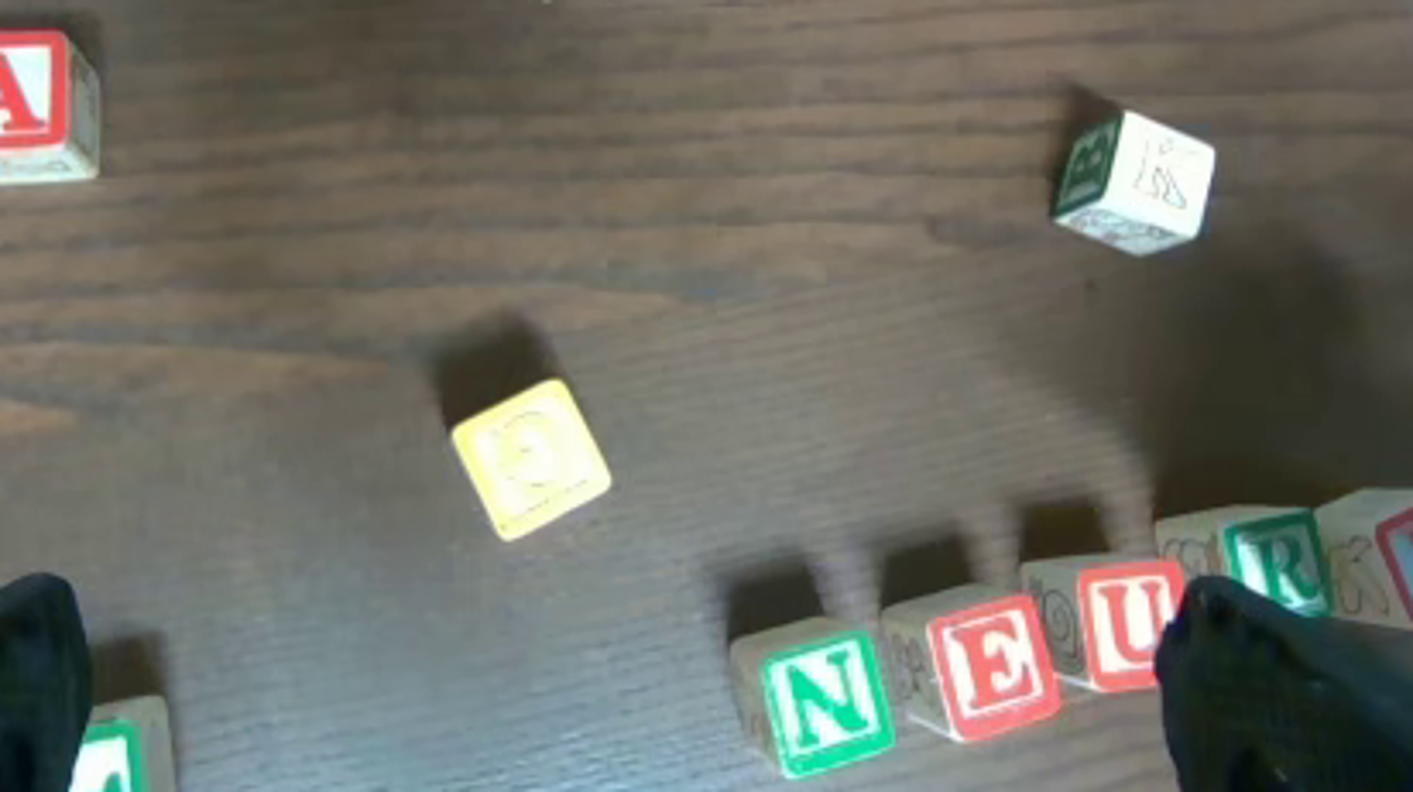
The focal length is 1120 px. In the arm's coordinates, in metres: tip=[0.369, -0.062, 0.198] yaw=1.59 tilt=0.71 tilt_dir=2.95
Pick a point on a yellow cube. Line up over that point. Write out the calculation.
Yellow cube: pixel (526, 457)
Going straight down, the gripper lands at: (468, 558)
Offset right in the image ≈ 0.011 m
Offset up in the image ≈ 0.025 m
Image right, in the arm's axes = (cos(yaw), sin(yaw)) = (cos(1.59), sin(1.59)) = (-0.019, 1.000)
Image up, in the arm's axes = (-sin(yaw), cos(yaw)) = (-1.000, -0.019)
Move = offset right * image right + offset up * image up = 0.011 * (-0.019, 1.000) + 0.025 * (-1.000, -0.019) = (-0.025, 0.011) m
New position = tip + move = (0.369, -0.062) + (-0.025, 0.011) = (0.344, -0.051) m
Distance to move = sqrt((-0.025)^2 + 0.011^2) = 0.027 m
Lined up before the move (within 0.02 m)? 0.027 >= 0.02, so no
